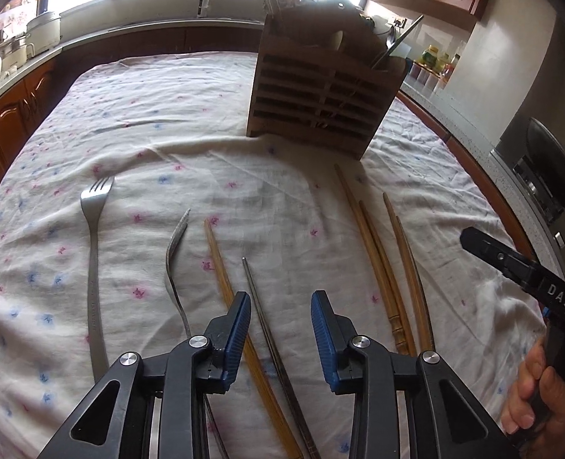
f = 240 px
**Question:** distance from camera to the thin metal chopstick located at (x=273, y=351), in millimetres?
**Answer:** 125 mm

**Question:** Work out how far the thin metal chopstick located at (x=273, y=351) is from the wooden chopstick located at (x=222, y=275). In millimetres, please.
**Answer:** 56 mm

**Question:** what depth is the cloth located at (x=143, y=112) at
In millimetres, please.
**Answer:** 239 mm

